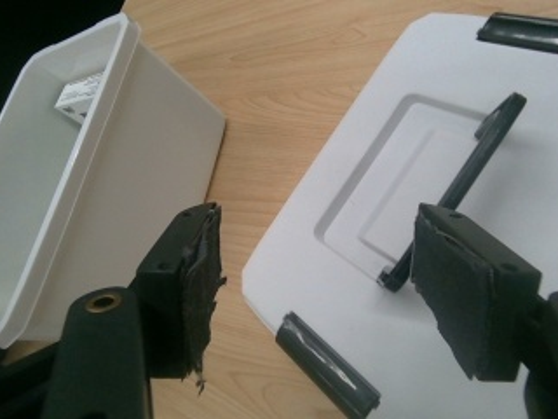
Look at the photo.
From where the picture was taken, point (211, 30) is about 44.2 centimeters away.
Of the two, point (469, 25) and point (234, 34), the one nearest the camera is point (469, 25).
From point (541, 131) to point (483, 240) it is 14.6 centimeters.
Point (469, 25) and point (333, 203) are 13.7 centimeters apart.
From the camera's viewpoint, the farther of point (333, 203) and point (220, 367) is point (220, 367).
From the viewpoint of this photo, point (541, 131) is 18.7 centimeters away.
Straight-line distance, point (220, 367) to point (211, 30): 36.6 centimeters.
